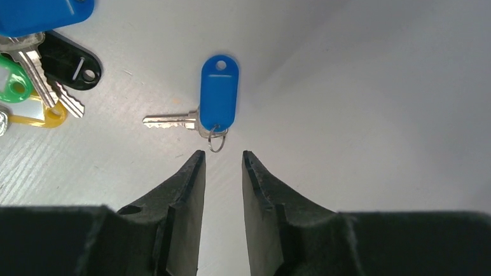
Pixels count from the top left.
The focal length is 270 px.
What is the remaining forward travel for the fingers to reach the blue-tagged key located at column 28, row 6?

That'd be 4.3 cm.

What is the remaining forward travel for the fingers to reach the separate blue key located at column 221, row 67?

That'd be 4.7 cm.

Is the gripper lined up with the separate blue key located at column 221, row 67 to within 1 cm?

No.

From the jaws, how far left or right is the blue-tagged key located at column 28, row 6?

About 9.1 cm left, I think.

